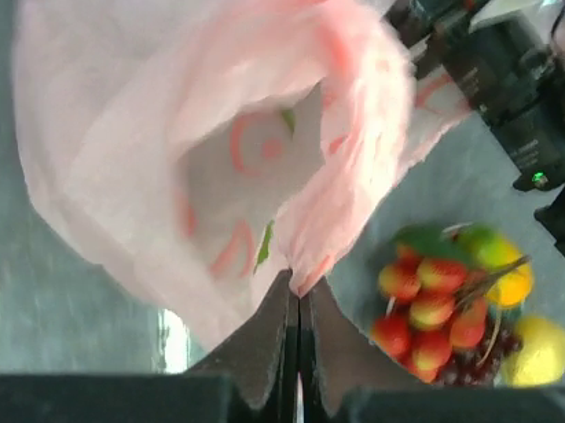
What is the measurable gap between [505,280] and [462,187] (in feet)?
0.380

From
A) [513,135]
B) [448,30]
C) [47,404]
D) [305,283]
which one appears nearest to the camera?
[47,404]

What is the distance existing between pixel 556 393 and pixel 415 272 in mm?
471

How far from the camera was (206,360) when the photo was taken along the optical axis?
8.6cm

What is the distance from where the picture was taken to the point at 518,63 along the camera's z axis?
1.010 feet

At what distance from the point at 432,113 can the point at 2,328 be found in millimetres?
330

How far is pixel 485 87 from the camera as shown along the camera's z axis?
319 millimetres

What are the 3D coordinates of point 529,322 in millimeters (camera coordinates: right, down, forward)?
(273, 122, 579)

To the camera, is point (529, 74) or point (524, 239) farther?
point (524, 239)

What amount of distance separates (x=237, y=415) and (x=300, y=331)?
6.4 centimetres

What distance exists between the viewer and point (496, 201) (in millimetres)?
630

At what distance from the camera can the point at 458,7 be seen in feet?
0.947

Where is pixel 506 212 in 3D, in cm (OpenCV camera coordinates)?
(27.2, 0.1, 64.1)

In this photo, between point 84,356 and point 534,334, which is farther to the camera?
point 534,334

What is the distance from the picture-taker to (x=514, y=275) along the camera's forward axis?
1.784ft

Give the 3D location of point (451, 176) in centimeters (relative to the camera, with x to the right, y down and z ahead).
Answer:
(18.7, -3.9, 58.8)

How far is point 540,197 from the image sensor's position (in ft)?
2.215

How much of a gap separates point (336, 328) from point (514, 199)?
0.614 m

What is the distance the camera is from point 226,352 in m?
0.089

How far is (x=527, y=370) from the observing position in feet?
1.841

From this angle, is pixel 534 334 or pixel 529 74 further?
pixel 534 334

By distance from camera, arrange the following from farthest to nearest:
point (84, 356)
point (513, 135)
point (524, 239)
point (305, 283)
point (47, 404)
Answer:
point (524, 239) > point (84, 356) > point (513, 135) > point (305, 283) > point (47, 404)

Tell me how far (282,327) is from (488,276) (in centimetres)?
41.6
